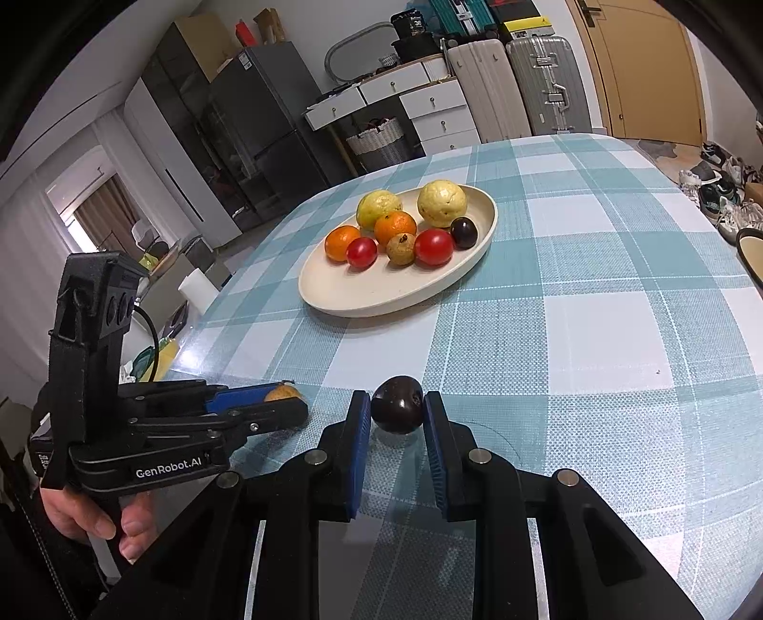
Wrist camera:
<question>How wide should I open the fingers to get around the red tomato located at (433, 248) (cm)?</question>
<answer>roughly 3.2 centimetres</answer>
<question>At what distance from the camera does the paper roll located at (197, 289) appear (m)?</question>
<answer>I'd estimate 0.575 metres.</answer>
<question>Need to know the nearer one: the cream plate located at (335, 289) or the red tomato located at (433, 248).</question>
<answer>That would be the red tomato.</answer>
